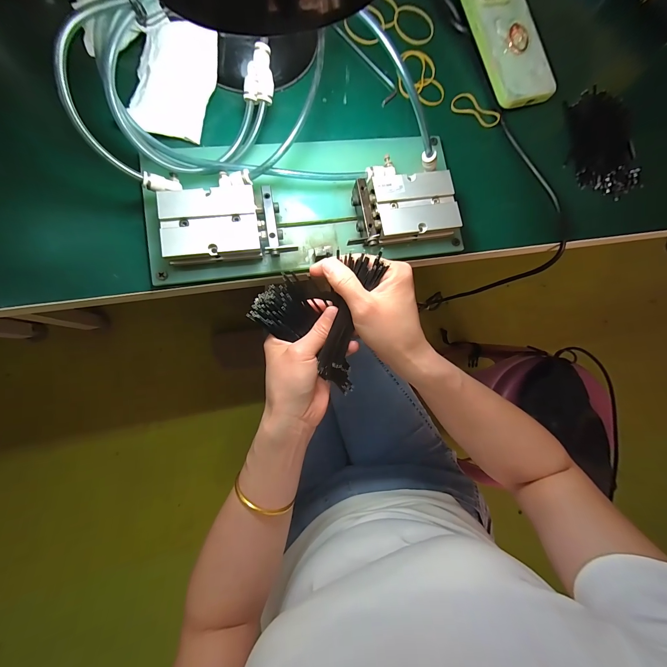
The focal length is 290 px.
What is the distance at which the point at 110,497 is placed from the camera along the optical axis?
0.890 metres

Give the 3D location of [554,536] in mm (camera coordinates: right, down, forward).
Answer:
(181, 166, 237)

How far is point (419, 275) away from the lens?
0.890 meters

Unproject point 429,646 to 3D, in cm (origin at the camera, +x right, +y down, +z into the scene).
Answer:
(5.6, 18.3, 16.9)

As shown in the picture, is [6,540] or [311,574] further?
[6,540]

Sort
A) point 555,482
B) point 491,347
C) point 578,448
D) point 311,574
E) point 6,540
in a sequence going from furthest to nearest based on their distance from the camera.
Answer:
point 6,540, point 491,347, point 578,448, point 311,574, point 555,482

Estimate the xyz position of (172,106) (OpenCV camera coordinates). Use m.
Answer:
(-0.140, -0.198, 0.252)

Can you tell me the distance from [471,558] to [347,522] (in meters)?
0.168

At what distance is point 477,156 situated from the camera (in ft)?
1.009

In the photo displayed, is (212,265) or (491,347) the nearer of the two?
(212,265)

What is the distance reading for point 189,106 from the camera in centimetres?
25.5

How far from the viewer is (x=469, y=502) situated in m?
0.408

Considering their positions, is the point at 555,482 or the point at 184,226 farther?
the point at 555,482

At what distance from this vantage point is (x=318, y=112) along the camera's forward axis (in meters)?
0.284

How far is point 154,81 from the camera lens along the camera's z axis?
0.246m

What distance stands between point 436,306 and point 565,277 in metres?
0.883

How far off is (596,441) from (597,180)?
1.566ft

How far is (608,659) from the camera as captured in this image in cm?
14.5

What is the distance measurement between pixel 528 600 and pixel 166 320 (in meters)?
0.942

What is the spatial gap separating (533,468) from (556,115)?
1.259 feet

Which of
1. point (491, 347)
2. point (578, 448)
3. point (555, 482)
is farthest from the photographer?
point (491, 347)

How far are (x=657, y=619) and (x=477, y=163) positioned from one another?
0.368 meters

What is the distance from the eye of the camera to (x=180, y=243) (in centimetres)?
22.5
